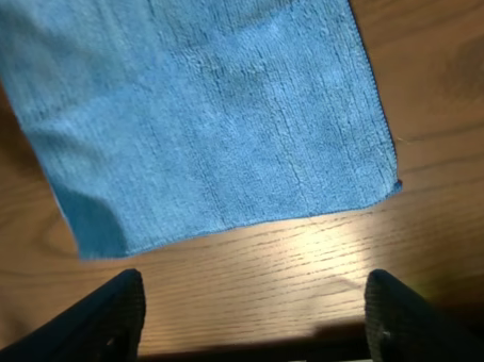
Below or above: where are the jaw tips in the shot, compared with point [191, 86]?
below

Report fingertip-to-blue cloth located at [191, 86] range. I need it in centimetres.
20.4

